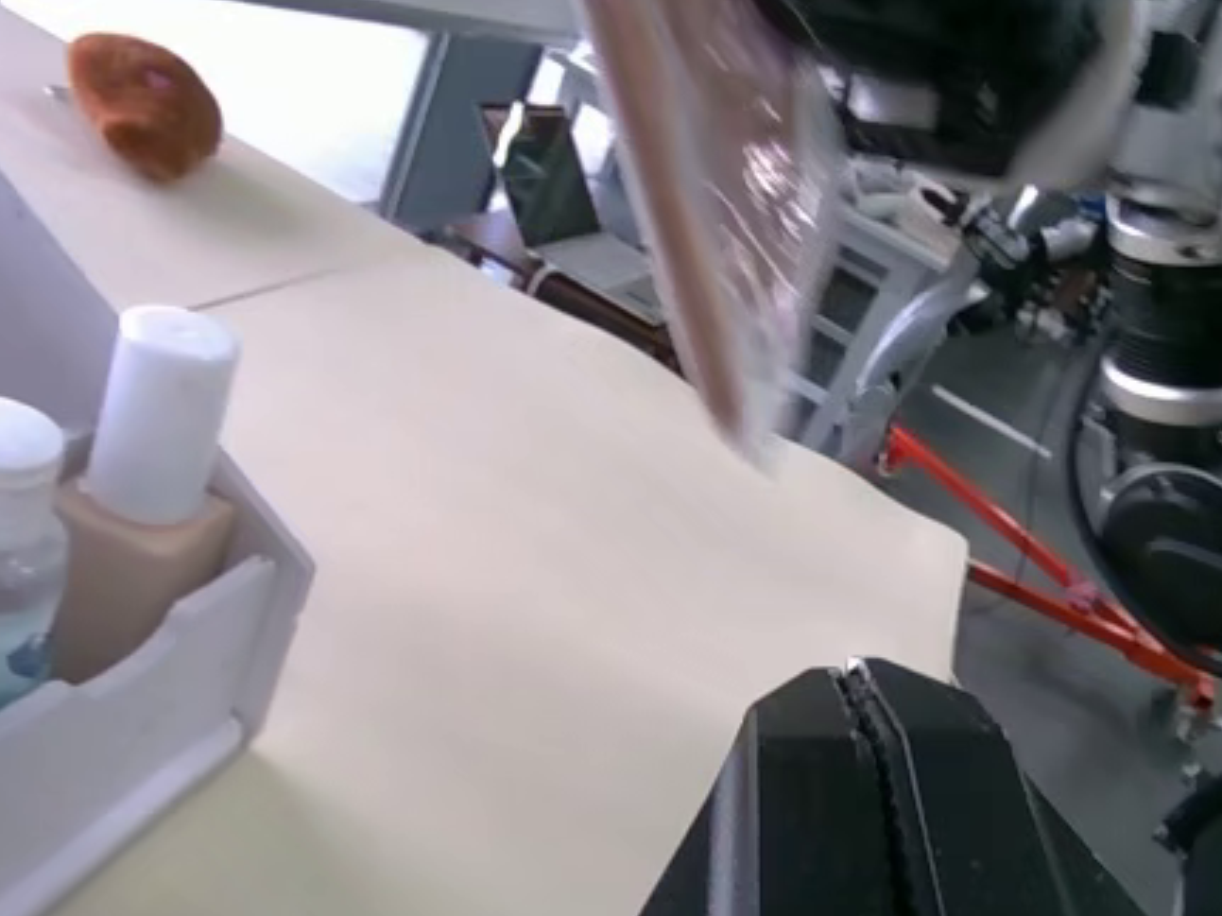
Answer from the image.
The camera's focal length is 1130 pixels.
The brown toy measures 83 mm across.
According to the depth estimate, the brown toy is 578 mm from the camera.
